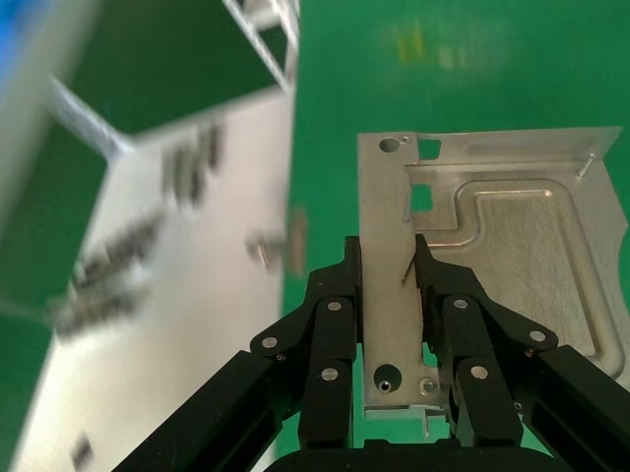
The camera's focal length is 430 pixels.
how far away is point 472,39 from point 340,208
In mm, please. 249mm
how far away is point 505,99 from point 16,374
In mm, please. 632mm
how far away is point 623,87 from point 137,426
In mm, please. 565mm
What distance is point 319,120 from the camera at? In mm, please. 509mm
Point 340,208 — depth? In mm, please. 439mm
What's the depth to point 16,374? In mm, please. 536mm
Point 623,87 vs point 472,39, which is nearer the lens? point 623,87
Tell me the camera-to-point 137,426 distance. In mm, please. 433mm
